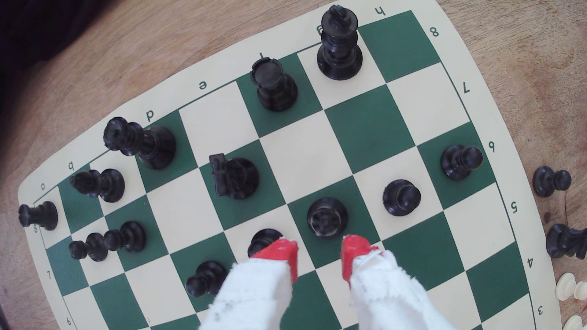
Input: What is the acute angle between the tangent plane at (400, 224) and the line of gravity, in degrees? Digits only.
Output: 89
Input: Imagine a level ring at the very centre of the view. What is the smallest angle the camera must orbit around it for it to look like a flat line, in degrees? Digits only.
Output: 82
